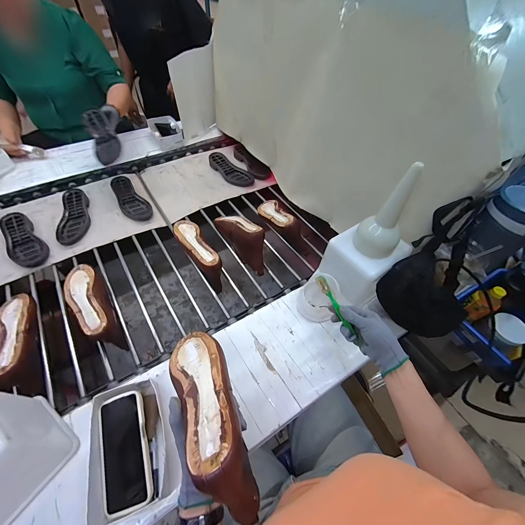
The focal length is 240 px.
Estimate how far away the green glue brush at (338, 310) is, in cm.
48.5
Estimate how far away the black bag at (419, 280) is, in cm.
50.3
